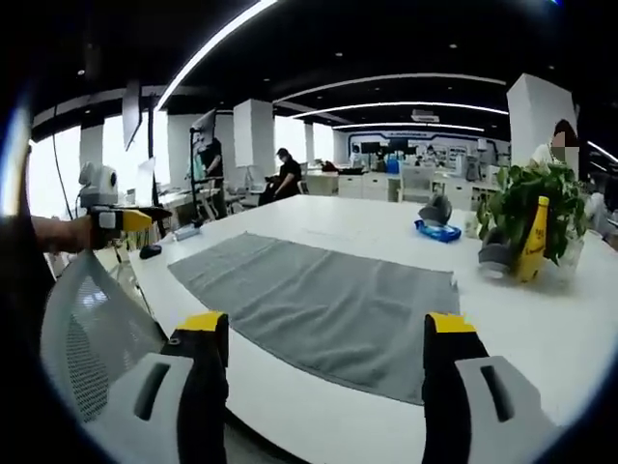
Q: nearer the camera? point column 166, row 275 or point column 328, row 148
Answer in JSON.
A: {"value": "point column 166, row 275"}
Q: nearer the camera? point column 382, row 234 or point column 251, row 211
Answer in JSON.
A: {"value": "point column 382, row 234"}
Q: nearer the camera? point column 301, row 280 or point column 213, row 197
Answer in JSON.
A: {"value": "point column 301, row 280"}
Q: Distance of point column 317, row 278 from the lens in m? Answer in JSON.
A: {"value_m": 0.432}
